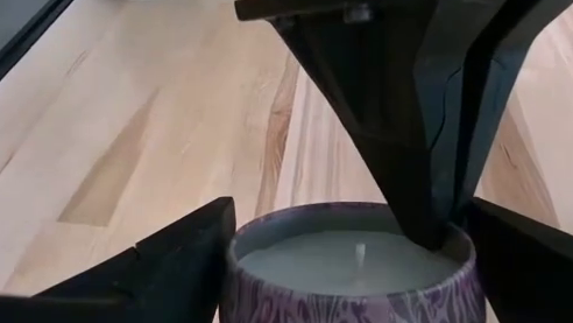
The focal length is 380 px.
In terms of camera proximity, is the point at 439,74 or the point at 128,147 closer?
the point at 439,74

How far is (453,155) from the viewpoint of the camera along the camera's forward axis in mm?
86

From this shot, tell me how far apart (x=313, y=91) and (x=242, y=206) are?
0.109 meters

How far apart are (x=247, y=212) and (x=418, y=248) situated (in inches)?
5.72

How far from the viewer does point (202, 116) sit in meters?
0.278

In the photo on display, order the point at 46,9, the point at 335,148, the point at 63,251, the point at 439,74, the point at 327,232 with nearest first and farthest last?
the point at 439,74 < the point at 327,232 < the point at 63,251 < the point at 335,148 < the point at 46,9

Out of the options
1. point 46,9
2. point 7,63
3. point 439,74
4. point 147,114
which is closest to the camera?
point 439,74

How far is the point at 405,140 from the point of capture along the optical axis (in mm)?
84

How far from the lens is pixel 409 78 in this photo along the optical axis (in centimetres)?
7.3

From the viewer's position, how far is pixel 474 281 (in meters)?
0.078

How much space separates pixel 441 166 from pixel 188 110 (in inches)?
8.99

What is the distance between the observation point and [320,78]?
0.304 ft

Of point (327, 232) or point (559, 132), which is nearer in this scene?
point (327, 232)

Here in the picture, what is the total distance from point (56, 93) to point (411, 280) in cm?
30.1

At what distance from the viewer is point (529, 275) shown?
7.5cm

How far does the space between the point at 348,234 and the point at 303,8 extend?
2.47 inches

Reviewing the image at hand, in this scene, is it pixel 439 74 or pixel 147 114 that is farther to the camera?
pixel 147 114

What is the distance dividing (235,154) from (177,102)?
6.9 cm

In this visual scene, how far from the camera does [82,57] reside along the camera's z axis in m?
0.321

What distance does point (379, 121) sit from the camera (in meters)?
0.088

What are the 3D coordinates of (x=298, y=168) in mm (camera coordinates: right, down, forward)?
(9, 4, 248)

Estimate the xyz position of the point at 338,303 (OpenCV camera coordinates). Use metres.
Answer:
(0.009, 0.025, 0.067)

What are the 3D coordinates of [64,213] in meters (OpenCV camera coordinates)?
(-0.130, 0.031, 0.236)
